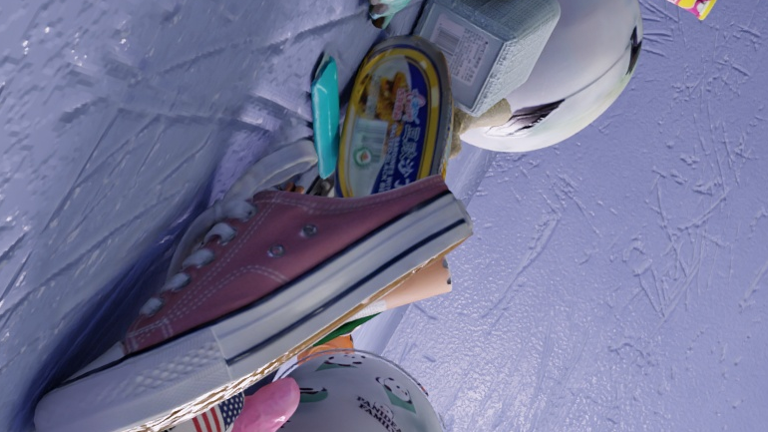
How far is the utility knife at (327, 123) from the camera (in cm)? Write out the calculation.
Edges: (323, 54), (328, 177)
Physical size parallel to the image plane ≈ 8.0 cm
Size in the image = √((328 − 323)² + (177 − 54)²) = 123 px
Focal length ≈ 920 px
Distance from the camera = focal length × physical size ÷ size in the image = 920 × 8.0 ÷ 123 = 59.8 cm
